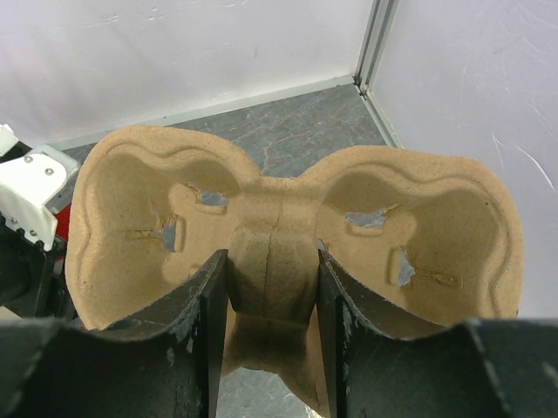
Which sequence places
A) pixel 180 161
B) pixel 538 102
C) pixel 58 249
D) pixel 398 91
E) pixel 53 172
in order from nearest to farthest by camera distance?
pixel 180 161 < pixel 53 172 < pixel 58 249 < pixel 538 102 < pixel 398 91

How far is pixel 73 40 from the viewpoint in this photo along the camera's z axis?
0.477m

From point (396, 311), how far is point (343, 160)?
6.6 cm

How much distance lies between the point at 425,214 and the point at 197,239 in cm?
11.6

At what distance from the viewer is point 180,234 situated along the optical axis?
0.184 m

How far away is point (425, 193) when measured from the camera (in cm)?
13.6

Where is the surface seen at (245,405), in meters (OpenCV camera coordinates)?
(-0.040, 0.243, 0.420)

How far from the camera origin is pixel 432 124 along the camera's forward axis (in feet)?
1.776

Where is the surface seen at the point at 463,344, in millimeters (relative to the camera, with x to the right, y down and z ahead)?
(20, 14, 35)

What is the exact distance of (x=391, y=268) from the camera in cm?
17.3

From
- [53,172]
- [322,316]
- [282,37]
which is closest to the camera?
[322,316]

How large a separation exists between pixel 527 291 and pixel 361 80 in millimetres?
466

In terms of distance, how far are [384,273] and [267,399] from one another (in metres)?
0.330

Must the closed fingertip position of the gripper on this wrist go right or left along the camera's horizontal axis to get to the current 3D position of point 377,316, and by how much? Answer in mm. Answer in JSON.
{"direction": "right", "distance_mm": 25}

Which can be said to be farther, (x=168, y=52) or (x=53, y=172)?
(x=168, y=52)

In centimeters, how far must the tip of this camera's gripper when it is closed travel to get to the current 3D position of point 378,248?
5.7

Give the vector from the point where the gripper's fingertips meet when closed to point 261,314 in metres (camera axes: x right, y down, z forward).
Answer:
(-0.005, 0.021, -0.014)

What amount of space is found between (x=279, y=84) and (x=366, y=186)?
22.15 inches

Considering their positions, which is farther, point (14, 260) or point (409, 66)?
point (409, 66)

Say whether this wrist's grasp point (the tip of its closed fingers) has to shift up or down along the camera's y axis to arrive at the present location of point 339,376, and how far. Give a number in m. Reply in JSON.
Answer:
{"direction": "down", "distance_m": 0.021}

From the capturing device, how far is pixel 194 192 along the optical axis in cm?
17.9

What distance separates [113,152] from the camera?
0.151 metres

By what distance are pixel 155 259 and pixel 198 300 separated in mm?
105

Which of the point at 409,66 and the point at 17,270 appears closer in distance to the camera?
the point at 17,270

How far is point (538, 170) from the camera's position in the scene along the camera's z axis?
15.00 inches

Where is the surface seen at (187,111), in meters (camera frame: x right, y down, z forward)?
(-0.167, -0.182, 0.634)

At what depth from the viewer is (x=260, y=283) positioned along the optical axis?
0.433 feet
